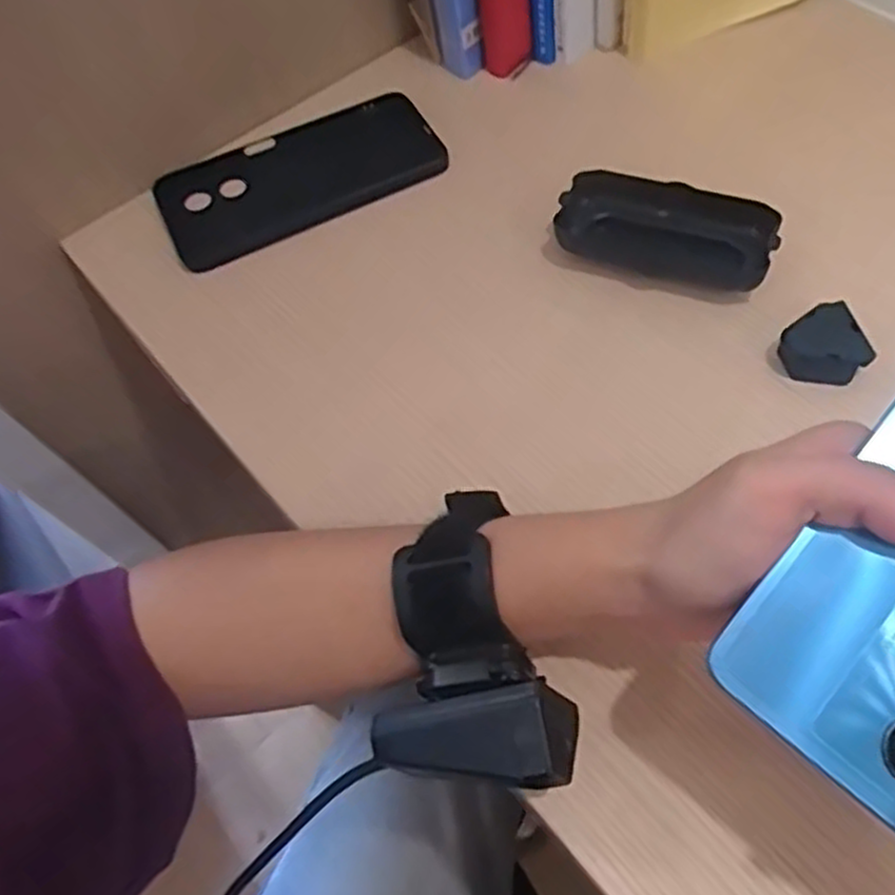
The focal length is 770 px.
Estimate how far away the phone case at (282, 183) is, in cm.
46.4
